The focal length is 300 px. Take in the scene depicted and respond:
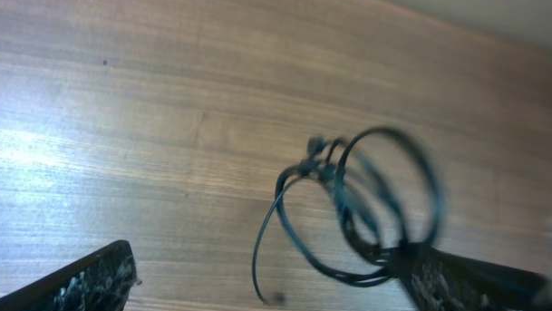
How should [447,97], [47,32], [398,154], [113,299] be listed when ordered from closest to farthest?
[113,299] → [47,32] → [398,154] → [447,97]

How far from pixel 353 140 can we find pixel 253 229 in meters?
0.194

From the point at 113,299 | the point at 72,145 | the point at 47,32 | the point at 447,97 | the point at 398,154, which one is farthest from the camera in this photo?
the point at 447,97

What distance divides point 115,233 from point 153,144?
0.353 feet

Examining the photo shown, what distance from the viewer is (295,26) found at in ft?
1.508

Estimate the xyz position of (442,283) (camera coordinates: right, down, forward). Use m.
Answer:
(0.046, 0.035, 0.080)

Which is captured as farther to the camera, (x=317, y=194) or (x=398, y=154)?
(x=398, y=154)

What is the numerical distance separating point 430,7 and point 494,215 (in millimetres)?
388

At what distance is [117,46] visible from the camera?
0.376 meters

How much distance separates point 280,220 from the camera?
370 mm

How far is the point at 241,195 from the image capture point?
366 millimetres

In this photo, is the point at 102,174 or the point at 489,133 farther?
the point at 489,133

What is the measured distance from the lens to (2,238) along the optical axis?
0.292 metres

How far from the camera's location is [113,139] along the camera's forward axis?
345mm

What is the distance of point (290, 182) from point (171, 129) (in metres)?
0.165

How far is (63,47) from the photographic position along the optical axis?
0.358 m

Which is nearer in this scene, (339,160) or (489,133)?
(339,160)

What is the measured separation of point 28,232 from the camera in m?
0.298

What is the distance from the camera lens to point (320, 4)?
1.594ft

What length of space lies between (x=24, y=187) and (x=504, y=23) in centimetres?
81.0

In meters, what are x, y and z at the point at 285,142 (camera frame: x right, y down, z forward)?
(0.014, -0.017, 0.401)

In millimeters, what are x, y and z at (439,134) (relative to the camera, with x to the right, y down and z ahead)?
(268, -34, 479)

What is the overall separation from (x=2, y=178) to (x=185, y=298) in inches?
9.02
